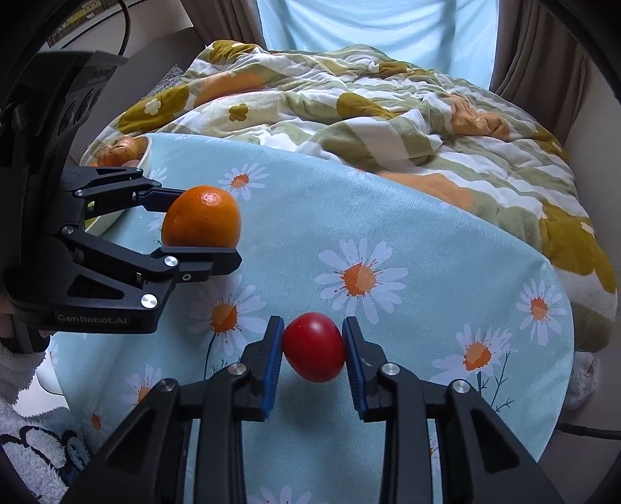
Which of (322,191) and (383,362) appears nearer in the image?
(383,362)

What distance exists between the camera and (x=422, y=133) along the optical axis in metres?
0.413

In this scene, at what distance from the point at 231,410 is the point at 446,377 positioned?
0.126 metres

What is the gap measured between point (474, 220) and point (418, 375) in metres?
0.132

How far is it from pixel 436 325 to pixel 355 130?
1.241 feet

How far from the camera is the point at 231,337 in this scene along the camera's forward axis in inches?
5.92

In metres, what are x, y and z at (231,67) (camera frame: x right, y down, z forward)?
(-0.309, -0.762, 0.644)

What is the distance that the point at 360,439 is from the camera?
11.1 centimetres

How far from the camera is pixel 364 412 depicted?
0.066 metres

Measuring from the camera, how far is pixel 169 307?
0.167 meters

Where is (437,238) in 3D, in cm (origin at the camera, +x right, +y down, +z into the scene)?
(9.4, -1.9, 16.0)

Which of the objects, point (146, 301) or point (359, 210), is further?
point (359, 210)

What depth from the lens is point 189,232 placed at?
125 millimetres

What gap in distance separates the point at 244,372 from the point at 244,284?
0.313 ft

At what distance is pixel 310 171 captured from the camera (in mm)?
207

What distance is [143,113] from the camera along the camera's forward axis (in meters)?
0.616

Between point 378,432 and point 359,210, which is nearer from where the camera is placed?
point 378,432
